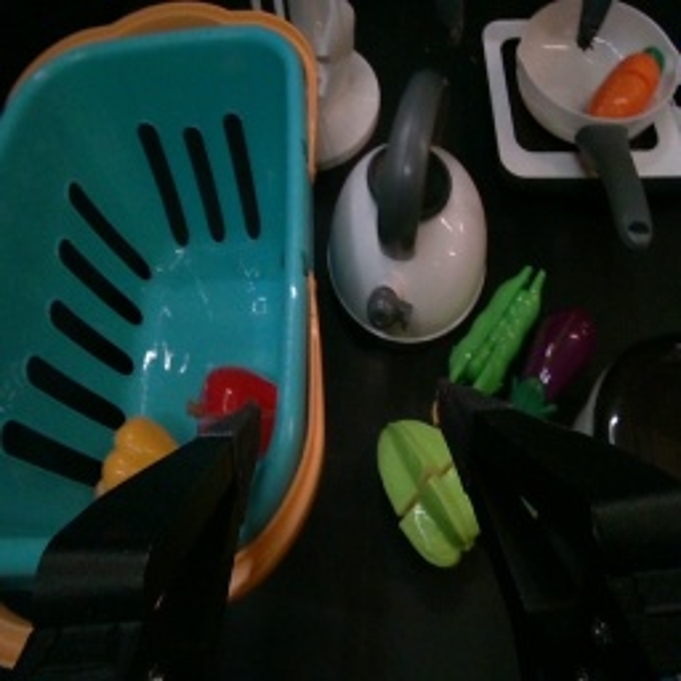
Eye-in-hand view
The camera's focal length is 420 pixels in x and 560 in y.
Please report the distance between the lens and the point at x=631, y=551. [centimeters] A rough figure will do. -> 7 centimeters.
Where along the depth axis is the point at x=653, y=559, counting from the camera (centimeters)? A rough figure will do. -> 7 centimeters.
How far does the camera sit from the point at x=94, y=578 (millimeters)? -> 69 millimeters.
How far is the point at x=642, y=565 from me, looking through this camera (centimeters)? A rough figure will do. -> 7 centimeters.
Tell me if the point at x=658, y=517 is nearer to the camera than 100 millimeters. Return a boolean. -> True
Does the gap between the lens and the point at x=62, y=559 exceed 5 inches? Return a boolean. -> False
